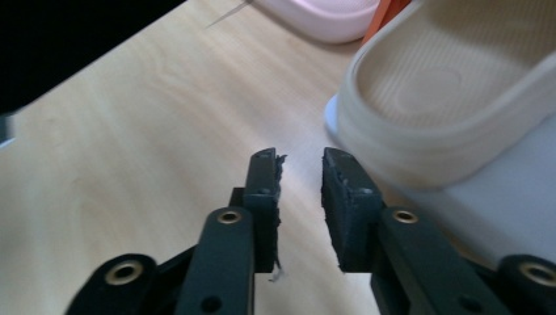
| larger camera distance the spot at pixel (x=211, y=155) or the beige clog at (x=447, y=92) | The spot at pixel (x=211, y=155). |
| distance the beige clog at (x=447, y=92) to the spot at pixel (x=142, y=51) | 29.9cm. |
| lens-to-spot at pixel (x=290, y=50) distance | 25.7cm. |
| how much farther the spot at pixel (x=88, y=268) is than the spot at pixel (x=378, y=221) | 12.0cm. |
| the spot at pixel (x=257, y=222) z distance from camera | 7.3cm. |
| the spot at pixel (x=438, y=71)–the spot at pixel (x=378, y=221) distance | 12.6cm. |
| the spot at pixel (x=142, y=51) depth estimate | 31.1cm. |
